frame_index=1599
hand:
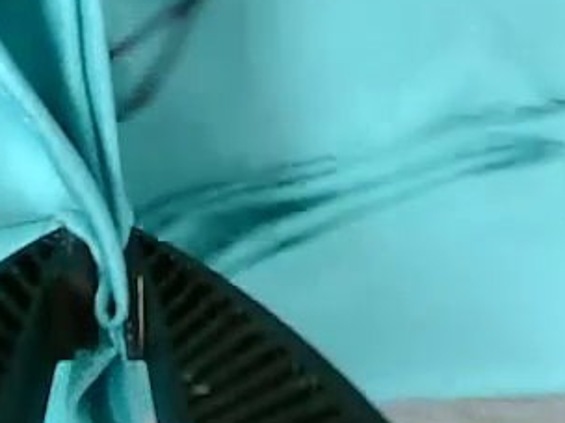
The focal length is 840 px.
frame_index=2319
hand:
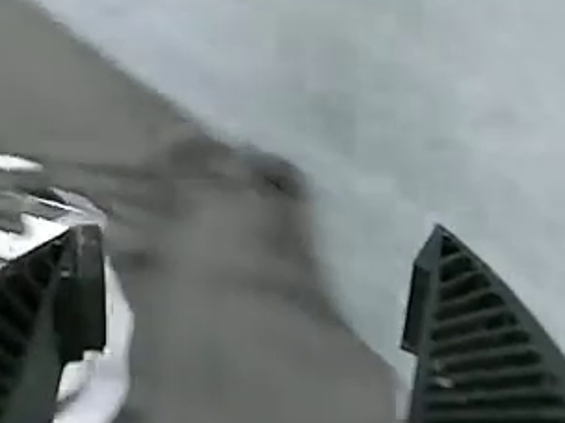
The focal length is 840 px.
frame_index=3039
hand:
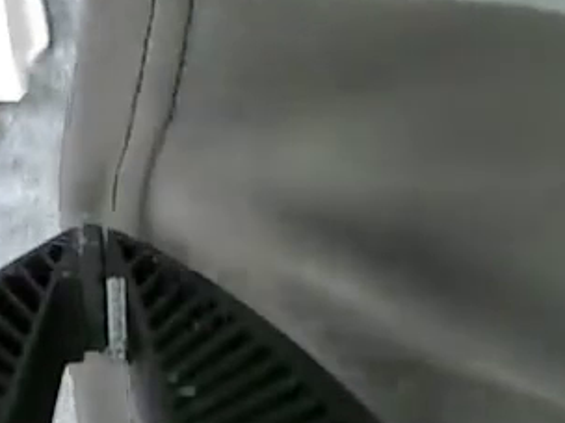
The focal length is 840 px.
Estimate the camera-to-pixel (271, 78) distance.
~151 millimetres
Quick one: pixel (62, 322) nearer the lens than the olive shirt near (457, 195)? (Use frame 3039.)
yes
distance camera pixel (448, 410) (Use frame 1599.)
~247 millimetres
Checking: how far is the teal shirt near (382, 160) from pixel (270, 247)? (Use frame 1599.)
~29 millimetres
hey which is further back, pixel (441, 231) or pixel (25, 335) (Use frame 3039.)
pixel (441, 231)
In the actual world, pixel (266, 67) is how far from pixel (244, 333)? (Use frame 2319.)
~109 millimetres
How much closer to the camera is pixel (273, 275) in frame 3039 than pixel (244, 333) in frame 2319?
177 millimetres
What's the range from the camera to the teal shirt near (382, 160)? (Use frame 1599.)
~181 millimetres
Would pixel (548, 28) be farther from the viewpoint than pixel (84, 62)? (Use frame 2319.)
yes
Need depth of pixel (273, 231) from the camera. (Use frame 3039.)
~157 millimetres
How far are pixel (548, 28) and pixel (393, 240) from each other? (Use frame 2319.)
~126 millimetres
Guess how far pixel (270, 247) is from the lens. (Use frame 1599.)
~180 millimetres
